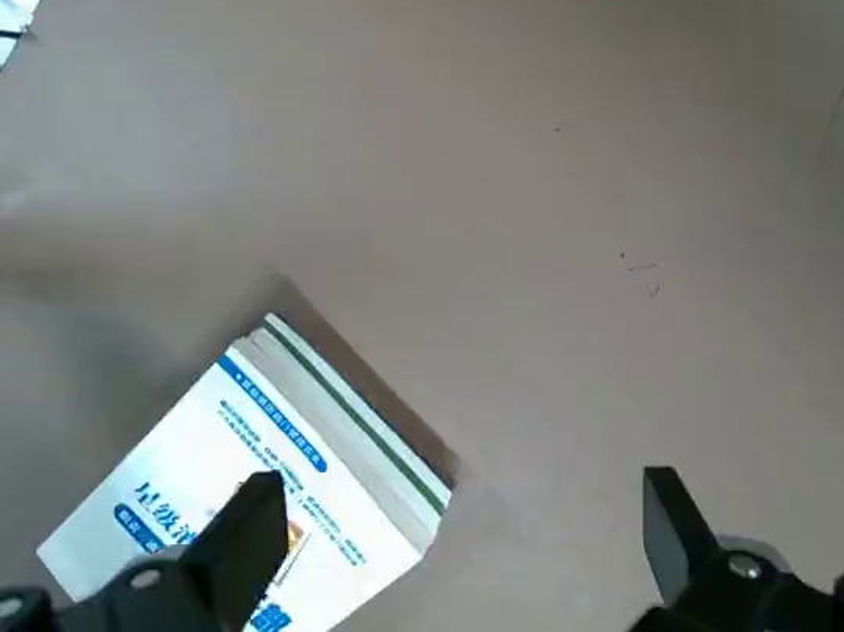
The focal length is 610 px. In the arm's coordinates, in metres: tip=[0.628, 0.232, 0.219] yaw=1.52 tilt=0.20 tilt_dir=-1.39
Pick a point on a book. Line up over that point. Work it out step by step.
Book: at (270, 409)
Going straight down, the gripper lands at: (559, 294)
Error right in the image ≈ -0.164 m
Error up in the image ≈ -0.065 m
Image right, in the arm's axes = (cos(yaw), sin(yaw)) = (cos(1.52), sin(1.52)) = (0.051, 0.999)
Image up, in the arm's axes = (-sin(yaw), cos(yaw)) = (-0.999, 0.051)
Move = error right × image right + error up × image up = -0.164 × (0.051, 0.999) + (-0.065) × (-0.999, 0.051) = (0.057, -0.167) m
New position = tip + move = (0.628, 0.232) + (0.057, -0.167) = (0.685, 0.065) m
Distance to move = √(0.057² + (-0.167)²) = 0.176 m
Lined up before the move (within 0.02 m)? 0.176 ≥ 0.02, so no
